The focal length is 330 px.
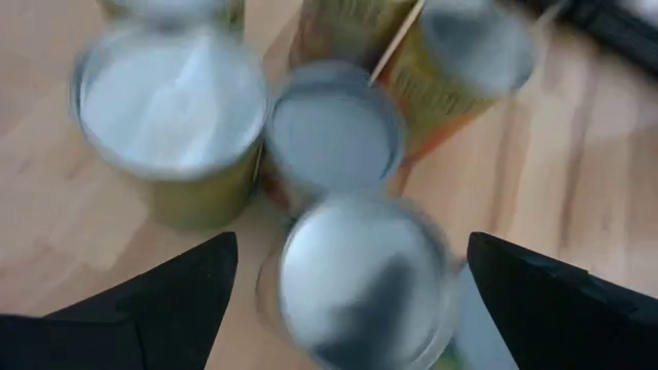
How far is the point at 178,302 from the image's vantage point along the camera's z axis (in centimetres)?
7.1

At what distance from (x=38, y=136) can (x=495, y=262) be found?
0.242 metres

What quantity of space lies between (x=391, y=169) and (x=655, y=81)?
427 mm

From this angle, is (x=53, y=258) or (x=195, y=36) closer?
(x=195, y=36)

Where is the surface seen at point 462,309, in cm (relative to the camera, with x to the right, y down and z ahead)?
(9.3, 8.3, 22.6)

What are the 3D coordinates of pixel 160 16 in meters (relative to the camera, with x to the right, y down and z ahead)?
(-0.066, -0.068, 0.131)

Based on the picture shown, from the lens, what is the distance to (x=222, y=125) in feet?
0.394

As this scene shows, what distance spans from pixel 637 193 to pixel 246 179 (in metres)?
0.365

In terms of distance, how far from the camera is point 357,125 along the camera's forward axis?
159 millimetres

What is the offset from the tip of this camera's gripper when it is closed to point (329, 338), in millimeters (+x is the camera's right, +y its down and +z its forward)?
(-10, 32, 2)

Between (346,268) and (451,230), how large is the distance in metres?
0.150

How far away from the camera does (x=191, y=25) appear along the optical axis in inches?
5.21

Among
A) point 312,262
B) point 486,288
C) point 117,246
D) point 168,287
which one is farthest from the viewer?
point 117,246

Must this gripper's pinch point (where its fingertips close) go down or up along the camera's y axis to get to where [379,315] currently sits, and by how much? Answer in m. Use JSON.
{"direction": "down", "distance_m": 0.027}

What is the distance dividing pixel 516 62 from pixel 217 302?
179 millimetres

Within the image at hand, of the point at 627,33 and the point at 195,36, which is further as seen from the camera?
the point at 627,33

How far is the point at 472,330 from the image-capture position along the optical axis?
0.223 meters

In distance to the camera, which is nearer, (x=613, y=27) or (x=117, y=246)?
(x=117, y=246)

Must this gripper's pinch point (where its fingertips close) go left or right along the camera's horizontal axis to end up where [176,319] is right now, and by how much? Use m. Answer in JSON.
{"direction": "left", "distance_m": 0.042}

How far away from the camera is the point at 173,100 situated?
117 mm

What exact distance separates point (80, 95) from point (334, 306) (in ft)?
0.362

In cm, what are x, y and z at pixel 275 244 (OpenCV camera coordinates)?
(-3.2, 3.5, 20.8)

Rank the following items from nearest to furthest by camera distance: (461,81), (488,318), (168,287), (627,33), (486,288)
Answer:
(168,287) < (486,288) < (461,81) < (488,318) < (627,33)

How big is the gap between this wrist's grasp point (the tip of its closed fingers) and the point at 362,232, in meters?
0.016

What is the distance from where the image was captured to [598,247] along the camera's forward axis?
0.911 ft

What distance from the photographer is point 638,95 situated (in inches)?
14.17

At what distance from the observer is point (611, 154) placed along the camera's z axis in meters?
0.318
